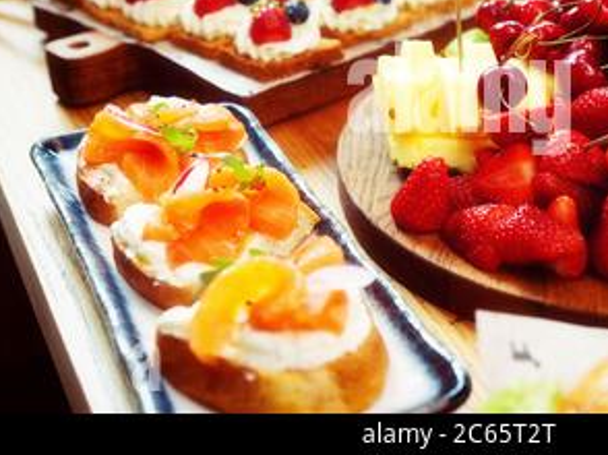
What depth would a depth sensor at the camera report for the dessert tray at [139, 317]? 0.673 m.
Checking: how far is the spot at pixel [600, 108] from the dessert tray at [139, 317]? 0.238 m.
Please tell me the depth of the spot at pixel [344, 334] as seen from the camera. 0.629 m.
What's the camera depth reading for the spot at pixel [600, 108]? 0.725 m.
The spot at pixel [344, 334] and the spot at pixel [11, 69]: distance? 0.437 m.
Could you check which is nearer to the camera, the spot at pixel [513, 271] or the spot at pixel [11, 69]? The spot at pixel [513, 271].
